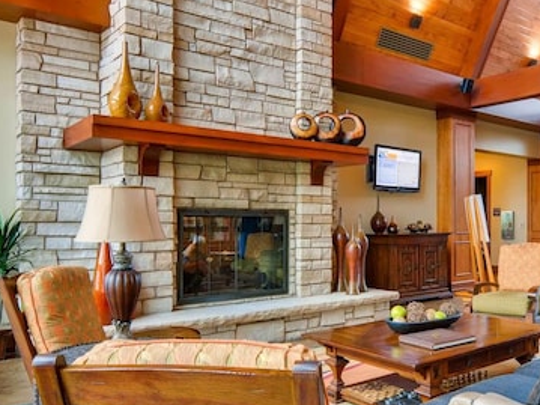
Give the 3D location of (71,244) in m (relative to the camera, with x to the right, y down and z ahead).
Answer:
(-1.71, 0.36, 5.05)

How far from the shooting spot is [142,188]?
3152 millimetres

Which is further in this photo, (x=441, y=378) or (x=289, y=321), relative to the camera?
(x=289, y=321)

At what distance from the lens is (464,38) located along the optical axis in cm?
759

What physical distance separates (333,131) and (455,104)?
10.2 feet

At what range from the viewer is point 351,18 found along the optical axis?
21.9ft

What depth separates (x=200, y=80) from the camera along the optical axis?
5148 mm

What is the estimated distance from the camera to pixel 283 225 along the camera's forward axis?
18.6 ft

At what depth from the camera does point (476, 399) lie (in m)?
1.98

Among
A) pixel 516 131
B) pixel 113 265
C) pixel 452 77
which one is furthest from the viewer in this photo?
pixel 516 131

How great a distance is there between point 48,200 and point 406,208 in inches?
191

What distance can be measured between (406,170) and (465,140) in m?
1.35

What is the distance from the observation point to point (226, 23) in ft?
17.2

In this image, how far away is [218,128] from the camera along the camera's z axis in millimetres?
5188

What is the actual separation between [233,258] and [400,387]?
7.59ft

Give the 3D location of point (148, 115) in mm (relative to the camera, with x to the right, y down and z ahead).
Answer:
(-981, -723, 4611)

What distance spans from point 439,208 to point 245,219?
12.8ft

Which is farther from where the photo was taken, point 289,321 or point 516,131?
point 516,131

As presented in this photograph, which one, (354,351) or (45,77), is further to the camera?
(45,77)

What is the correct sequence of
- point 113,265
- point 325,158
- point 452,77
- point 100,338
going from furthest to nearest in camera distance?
1. point 452,77
2. point 325,158
3. point 113,265
4. point 100,338

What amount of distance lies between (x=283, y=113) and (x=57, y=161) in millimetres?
2127

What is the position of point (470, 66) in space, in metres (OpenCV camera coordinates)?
(3.03, -2.06, 7.75)

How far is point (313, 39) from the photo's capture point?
5.71 m
